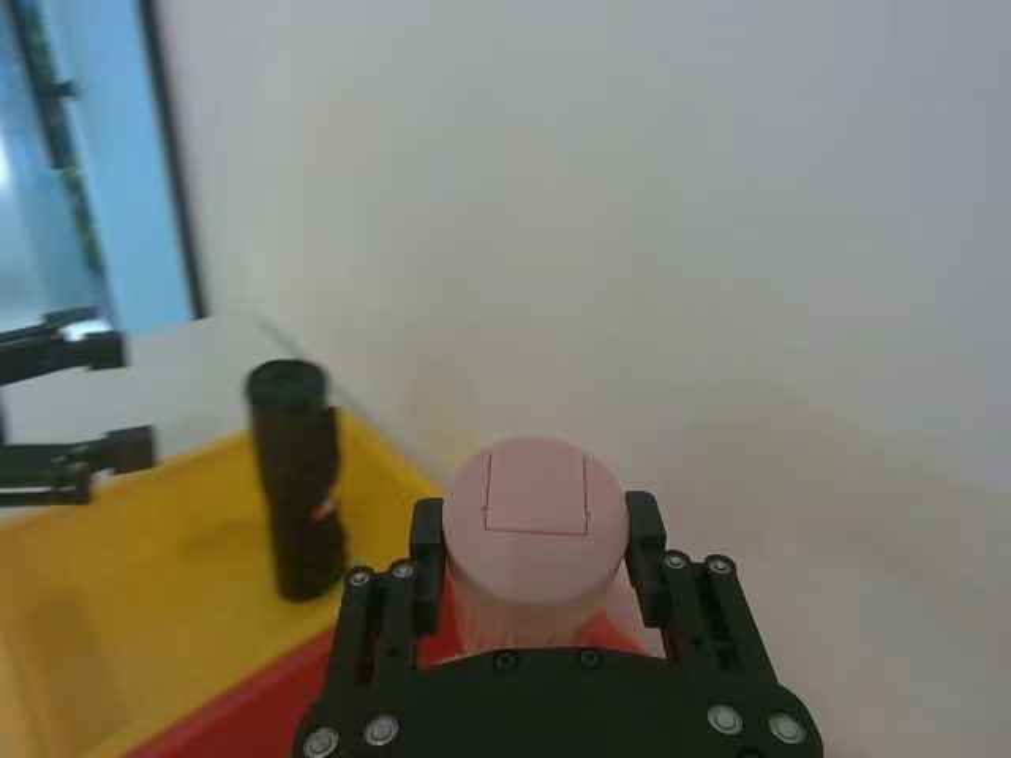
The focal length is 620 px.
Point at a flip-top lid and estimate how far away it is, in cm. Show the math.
Location: (533, 544)
Endpoints: (444, 522), (626, 522)
Span in the image = 626 - 444 = 182 px
Real span ≈ 4.6 cm
Depth = focal length · real span / span in the image = 620 · 4.6 / 182 = 15.7 cm
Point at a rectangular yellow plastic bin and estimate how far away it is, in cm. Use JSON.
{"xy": [144, 592], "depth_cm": 39.7}
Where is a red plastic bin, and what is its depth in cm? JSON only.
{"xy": [269, 711], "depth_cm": 27.2}
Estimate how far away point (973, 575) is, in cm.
24.3
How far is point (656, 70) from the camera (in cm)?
28.5
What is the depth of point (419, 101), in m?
0.414
